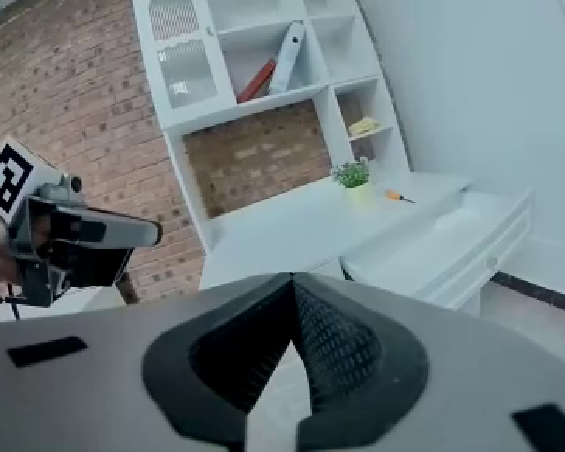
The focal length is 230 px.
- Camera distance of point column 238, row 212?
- 113.7 centimetres
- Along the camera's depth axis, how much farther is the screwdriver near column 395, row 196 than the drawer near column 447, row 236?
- 12.1 centimetres
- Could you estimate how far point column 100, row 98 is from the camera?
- 89.6 centimetres
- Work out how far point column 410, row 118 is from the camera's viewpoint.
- 117.1 centimetres
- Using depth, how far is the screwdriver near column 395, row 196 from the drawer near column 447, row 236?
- 23.1 centimetres
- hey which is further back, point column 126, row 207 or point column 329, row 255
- Point column 126, row 207
